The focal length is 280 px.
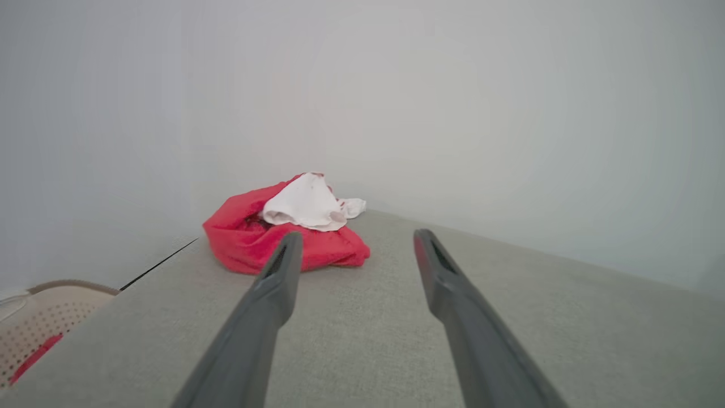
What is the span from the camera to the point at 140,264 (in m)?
0.71

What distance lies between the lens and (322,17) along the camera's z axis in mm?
572

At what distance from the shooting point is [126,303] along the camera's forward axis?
275 millimetres

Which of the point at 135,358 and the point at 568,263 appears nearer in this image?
the point at 135,358

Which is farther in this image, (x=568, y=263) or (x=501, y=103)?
(x=501, y=103)

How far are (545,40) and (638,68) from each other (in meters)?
0.19

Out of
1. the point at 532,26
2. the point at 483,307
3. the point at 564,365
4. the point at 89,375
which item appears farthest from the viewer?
the point at 532,26

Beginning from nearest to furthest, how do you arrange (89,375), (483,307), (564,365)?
(483,307) → (89,375) → (564,365)

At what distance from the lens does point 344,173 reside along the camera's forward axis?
694 mm

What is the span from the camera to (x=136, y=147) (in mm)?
630

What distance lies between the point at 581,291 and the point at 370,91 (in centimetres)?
53.3

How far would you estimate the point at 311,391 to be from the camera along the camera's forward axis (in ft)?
0.72

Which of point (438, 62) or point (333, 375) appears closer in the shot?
point (333, 375)

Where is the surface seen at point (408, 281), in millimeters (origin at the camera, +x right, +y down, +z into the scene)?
(57, 79, 345)

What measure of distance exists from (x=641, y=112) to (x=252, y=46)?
2.745ft

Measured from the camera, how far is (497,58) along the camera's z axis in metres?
0.54

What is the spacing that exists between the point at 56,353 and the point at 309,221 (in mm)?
275

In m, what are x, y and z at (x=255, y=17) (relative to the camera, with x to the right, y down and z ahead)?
(-0.235, -0.441, 0.595)

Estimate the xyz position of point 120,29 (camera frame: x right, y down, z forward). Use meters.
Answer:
(-0.494, -0.385, 0.532)

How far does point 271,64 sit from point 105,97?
1.133 feet

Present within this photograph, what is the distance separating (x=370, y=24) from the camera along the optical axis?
56.1 cm

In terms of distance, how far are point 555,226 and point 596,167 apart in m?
0.15

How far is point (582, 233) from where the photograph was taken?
0.64 meters
